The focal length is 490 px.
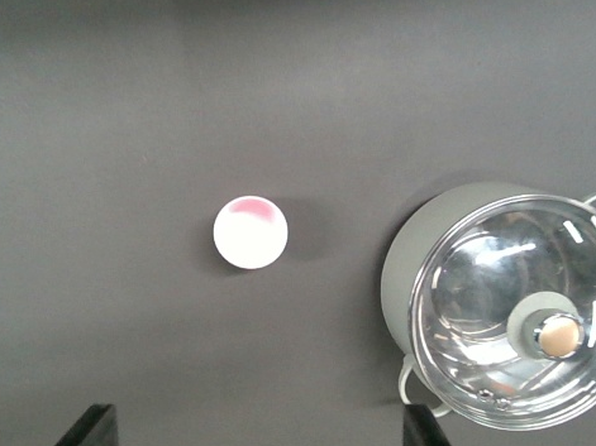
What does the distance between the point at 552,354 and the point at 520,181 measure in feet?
0.811

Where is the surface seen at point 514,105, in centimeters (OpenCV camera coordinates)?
(25.5, -13.9, 59.2)

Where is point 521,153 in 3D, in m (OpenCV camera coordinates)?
(0.269, -0.083, 0.601)

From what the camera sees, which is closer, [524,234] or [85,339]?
[524,234]

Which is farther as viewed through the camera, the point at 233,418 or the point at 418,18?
the point at 233,418

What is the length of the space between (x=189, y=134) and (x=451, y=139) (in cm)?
30.8

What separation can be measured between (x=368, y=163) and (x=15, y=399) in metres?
0.531

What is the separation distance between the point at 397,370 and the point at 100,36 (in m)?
0.537

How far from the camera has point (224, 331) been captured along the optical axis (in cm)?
60.4

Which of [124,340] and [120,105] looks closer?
[120,105]

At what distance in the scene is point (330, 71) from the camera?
57.1cm

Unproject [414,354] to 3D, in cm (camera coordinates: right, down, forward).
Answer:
(11.5, 13.0, 48.1)

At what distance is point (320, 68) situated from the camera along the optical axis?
22.42 inches

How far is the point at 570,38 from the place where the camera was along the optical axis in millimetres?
586

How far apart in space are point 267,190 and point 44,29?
30.3 cm

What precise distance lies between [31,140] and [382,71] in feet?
1.352

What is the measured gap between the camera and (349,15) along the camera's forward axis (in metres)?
0.564

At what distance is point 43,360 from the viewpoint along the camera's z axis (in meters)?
0.590

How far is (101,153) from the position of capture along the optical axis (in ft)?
1.849

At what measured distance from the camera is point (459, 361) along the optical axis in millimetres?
529

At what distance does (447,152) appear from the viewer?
1.949 feet
